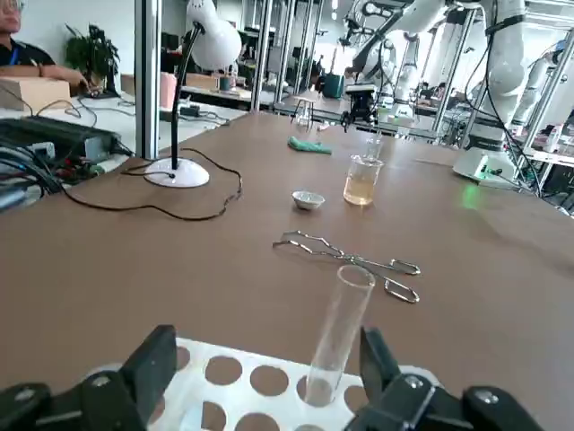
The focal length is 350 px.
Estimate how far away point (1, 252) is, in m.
0.43
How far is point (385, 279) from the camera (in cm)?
51.4
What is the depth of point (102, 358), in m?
0.31
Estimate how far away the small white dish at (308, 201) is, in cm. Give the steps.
Real size ≈ 6.6 cm
Edge pixels: (294, 200), (325, 200)
Size in the image = 325 - 294 = 31 px
Depth = focal length × real size / size in the image = 350 × 6.6 / 31 = 74.5 cm
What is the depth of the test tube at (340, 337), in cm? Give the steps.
Real size ≈ 1.6 cm
Edge pixels: (322, 331), (352, 341)
Size in the image = √((352 - 322)² + (341 - 331)²) = 32 px
Depth = focal length × real size / size in the image = 350 × 1.6 / 32 = 17.5 cm
